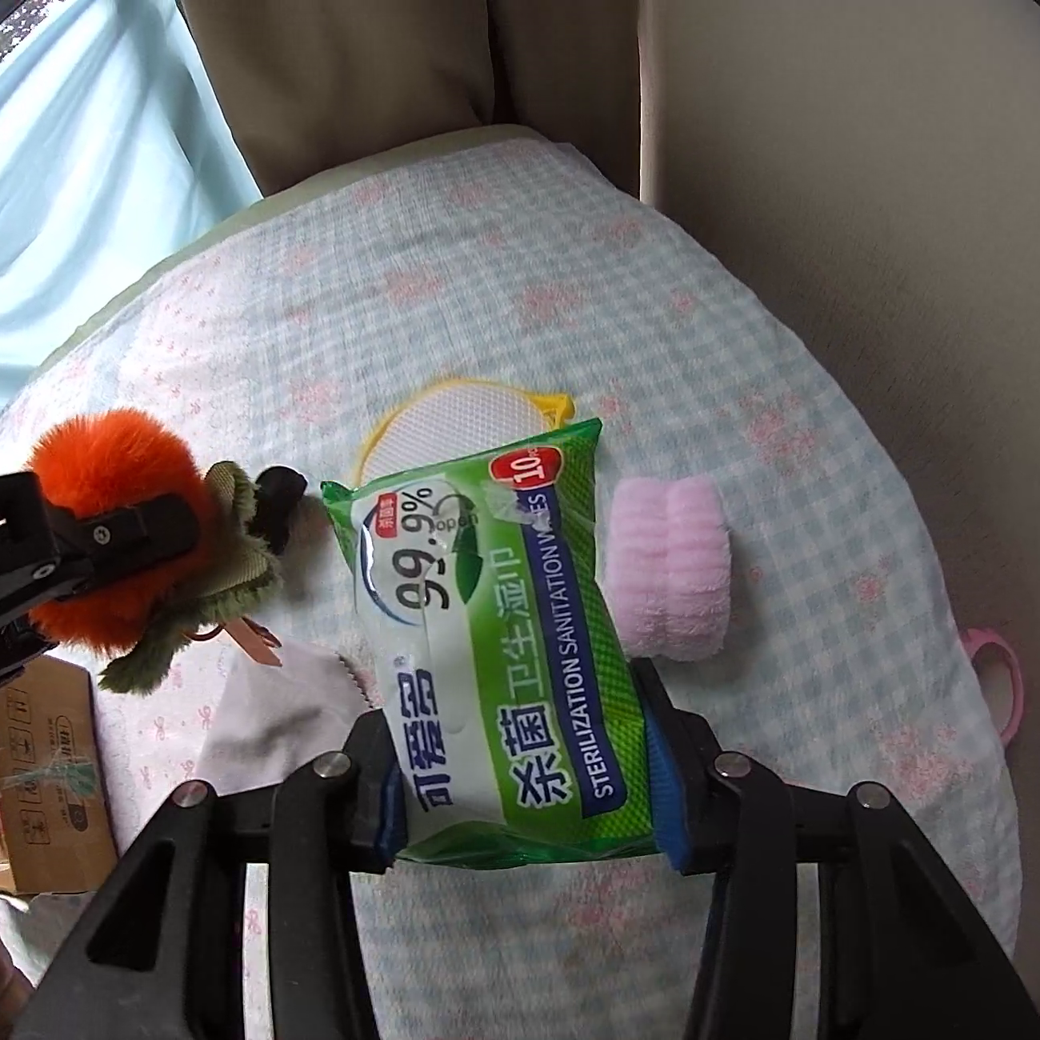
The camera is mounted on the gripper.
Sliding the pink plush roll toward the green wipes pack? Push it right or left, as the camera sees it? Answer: Left
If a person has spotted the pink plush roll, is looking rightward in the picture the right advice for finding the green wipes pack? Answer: No
